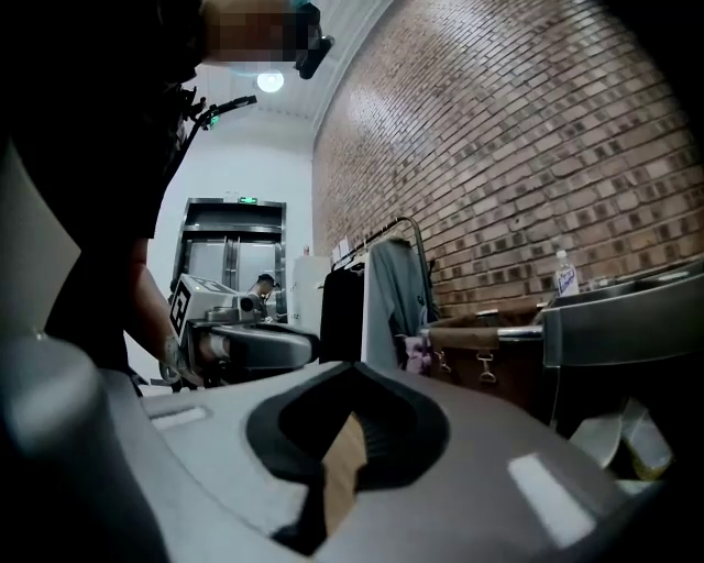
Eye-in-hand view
<question>What distance separates the spot at 257,217 from the camera?
a: 2.93 m b: 5.52 m</question>
<answer>a</answer>
<question>Please report the distance between the lens and the spot at 399,315.
a: 1.13 m b: 0.61 m</question>
<answer>b</answer>
<question>Roughly how much farther back than the spot at 459,177 is the spot at 252,206?
a: 1.43 m b: 2.16 m c: 0.94 m</question>
<answer>b</answer>
